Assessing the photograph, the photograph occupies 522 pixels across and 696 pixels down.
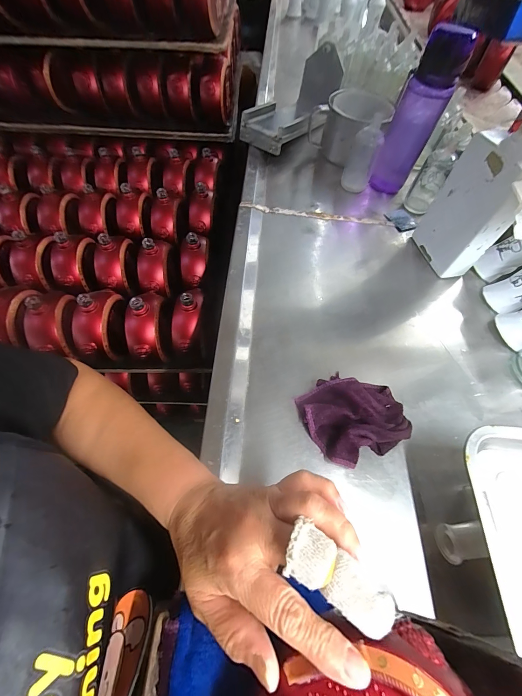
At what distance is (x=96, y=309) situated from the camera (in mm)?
512

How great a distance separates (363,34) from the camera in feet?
2.44

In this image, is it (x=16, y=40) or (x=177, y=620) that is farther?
(x=16, y=40)

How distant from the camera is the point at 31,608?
6.60 inches

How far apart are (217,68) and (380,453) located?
87.4 cm

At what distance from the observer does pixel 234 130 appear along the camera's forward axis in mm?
804

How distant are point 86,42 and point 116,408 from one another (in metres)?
0.87

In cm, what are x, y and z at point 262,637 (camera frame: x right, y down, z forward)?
(0.1, 16.3, 17.1)

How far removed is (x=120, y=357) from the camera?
1.831 feet

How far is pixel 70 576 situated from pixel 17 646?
0.03m

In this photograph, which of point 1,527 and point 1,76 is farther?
point 1,76

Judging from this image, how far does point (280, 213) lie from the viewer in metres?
0.53

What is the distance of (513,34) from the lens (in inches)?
10.75

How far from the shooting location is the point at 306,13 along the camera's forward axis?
3.995 feet

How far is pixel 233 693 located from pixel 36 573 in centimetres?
15.0

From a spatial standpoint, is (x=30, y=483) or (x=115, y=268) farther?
(x=115, y=268)

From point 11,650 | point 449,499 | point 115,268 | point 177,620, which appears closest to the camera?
point 11,650

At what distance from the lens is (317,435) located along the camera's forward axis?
335 millimetres

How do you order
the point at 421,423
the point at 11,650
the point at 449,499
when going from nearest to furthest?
1. the point at 11,650
2. the point at 449,499
3. the point at 421,423

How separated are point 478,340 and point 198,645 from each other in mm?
484

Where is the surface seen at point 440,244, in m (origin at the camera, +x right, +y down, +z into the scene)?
(0.290, -0.170, 0.475)

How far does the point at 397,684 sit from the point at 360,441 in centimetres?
17.7

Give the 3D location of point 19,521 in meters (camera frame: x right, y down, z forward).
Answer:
(-0.140, 0.101, 0.172)
